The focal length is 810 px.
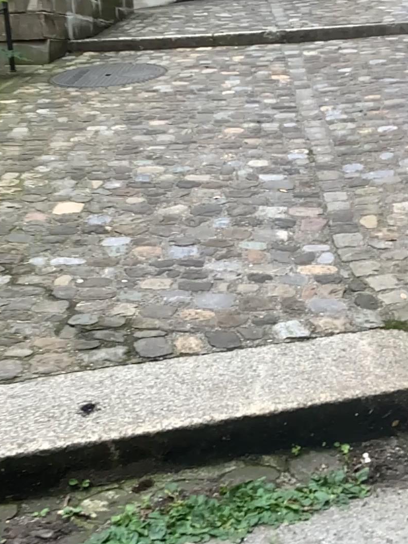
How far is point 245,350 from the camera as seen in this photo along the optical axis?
1.97 meters

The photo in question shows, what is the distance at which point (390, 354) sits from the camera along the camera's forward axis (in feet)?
6.30

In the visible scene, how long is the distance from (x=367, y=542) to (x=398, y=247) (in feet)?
3.99

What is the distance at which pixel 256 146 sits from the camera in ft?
11.3

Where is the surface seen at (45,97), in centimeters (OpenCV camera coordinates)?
(-88, -97, 450)

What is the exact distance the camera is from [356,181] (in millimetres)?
2995

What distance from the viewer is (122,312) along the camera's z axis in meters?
2.18

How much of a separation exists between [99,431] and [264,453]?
1.14 feet

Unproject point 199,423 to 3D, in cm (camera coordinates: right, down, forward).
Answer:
(-1, 31, 169)

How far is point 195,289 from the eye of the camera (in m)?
2.31

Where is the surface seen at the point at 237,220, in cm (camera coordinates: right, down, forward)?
(11, -18, 277)

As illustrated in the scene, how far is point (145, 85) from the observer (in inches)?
180

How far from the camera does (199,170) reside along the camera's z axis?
3246 mm

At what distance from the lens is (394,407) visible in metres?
1.82

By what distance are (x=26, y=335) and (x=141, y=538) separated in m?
0.77
